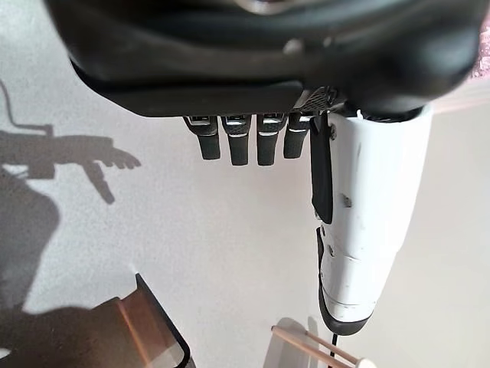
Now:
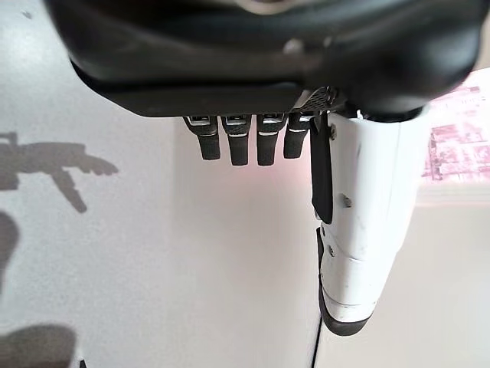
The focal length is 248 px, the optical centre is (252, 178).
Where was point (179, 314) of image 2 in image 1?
[215, 234]
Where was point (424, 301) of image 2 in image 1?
[455, 204]
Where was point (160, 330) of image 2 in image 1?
[201, 248]
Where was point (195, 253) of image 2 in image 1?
[220, 178]
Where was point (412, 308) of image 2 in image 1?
[442, 212]
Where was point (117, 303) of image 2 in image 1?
[157, 226]
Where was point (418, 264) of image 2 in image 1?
[448, 169]
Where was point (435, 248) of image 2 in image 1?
[467, 150]
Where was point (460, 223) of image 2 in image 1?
out of view
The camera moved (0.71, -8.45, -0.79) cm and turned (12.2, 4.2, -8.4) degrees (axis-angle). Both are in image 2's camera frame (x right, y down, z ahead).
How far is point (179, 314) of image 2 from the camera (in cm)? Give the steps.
Match in image 1: (215, 234)
Lens distortion: small
With the camera's turn undone = (215, 234) rotated by (-12.2, -4.2, 8.4) degrees = (180, 286)
Parallax in y = 286 - 314 = -28 px
Pixels from centre = 286 - 178 = 108 px
Depth = (focal length * move down - pixels from centre * move ahead) / parallax = (248 * (-8.45) - 108 * (-0.79)) / (-28) = (-2095.6 - (-85.32)) / (-28) = -2010.28 / (-28) = 71.8 cm
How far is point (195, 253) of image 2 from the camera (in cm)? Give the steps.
Match in image 1: (220, 178)
Lens distortion: small
With the camera's turn undone = (220, 178) rotated by (-12.2, -4.2, 8.4) degrees = (197, 226)
Parallax in y = 226 - 253 = -27 px
Pixels from centre = 226 - 178 = 48 px
Depth = (focal length * move down - pixels from centre * move ahead) / parallax = (248 * (-8.45) - 48 * (-0.79)) / (-27) = (-2095.6 - (-37.92)) / (-27) = -2057.68 / (-27) = 76.2 cm
